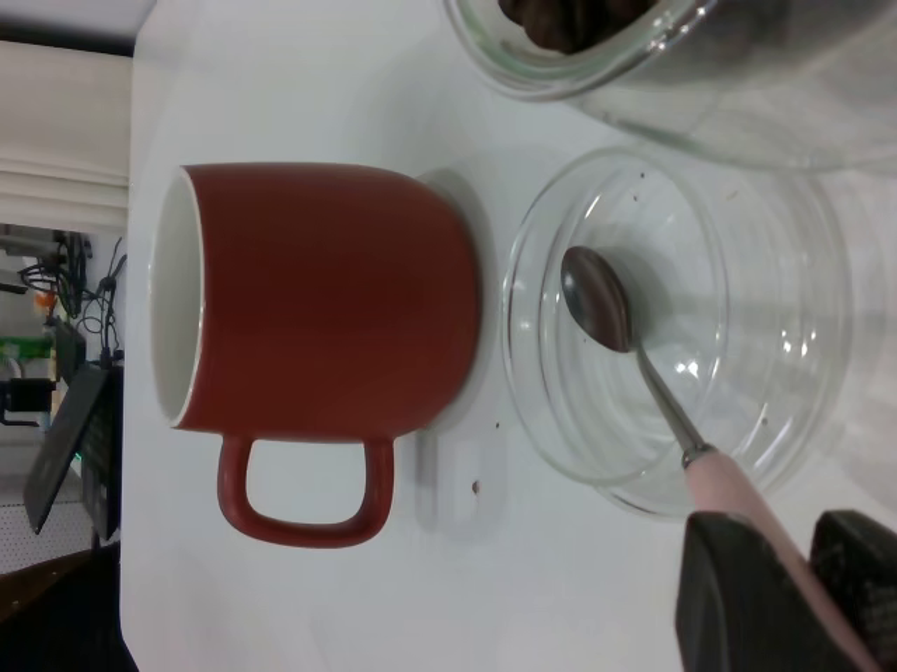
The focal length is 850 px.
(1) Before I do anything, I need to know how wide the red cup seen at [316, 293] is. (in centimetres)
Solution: about 10.8 centimetres
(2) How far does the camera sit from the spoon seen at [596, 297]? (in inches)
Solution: about 8.2 inches
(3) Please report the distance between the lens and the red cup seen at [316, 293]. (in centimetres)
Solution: about 24.0 centimetres
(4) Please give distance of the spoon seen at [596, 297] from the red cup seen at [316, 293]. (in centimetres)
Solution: about 8.0 centimetres
